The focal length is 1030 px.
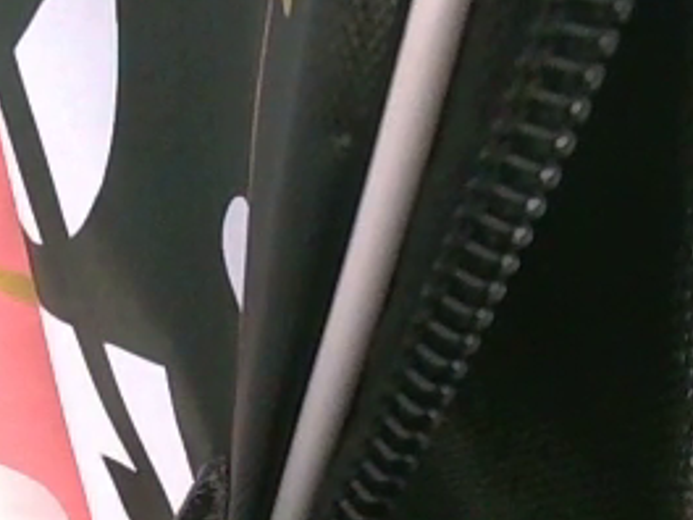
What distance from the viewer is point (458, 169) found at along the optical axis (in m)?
0.079

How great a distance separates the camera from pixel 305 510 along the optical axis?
0.300ft

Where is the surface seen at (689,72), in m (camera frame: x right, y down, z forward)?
(0.028, -0.016, 0.089)

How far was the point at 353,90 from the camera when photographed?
8.3cm

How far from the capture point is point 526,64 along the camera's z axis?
74mm

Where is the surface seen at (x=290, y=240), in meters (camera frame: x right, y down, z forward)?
(-0.005, -0.002, 0.090)

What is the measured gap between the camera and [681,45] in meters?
0.089

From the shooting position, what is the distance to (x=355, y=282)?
0.275 feet

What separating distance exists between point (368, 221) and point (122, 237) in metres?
0.113

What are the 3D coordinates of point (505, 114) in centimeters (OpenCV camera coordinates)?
(1.1, -1.0, 7.6)

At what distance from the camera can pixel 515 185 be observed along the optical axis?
0.076m

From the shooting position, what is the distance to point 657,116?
0.304 feet

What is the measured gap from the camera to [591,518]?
0.109 m
